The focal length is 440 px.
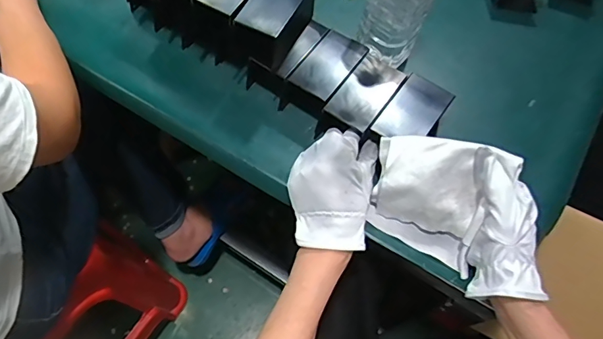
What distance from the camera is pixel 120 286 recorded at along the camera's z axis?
2.641 feet

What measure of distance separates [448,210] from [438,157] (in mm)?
57

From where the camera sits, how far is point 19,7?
568 mm

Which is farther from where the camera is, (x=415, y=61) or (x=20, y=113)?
(x=415, y=61)

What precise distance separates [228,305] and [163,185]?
16.04 inches

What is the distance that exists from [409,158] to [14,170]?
38.2 centimetres

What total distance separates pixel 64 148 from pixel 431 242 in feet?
1.42

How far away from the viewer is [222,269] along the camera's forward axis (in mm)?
1183

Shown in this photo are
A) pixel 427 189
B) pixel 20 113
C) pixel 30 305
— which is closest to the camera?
pixel 20 113

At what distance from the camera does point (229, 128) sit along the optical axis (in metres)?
0.56

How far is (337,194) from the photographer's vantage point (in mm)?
474

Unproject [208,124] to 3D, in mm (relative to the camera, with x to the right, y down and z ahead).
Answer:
(-120, -57, 557)

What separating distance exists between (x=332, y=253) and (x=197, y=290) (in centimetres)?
79.2

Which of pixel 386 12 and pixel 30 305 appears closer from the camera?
pixel 386 12

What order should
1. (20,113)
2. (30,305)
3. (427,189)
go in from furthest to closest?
(30,305) > (427,189) > (20,113)

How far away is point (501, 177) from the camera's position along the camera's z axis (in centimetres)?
44.8

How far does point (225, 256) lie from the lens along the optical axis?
119.1 cm

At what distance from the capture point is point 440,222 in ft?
1.60

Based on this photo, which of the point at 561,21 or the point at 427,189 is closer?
the point at 427,189

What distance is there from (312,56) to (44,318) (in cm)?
49.8

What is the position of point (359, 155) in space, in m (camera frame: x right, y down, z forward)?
(0.063, -0.016, 0.508)

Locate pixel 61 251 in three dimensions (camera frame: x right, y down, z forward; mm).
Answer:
(-339, 117, 597)

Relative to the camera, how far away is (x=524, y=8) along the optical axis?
2.160 ft
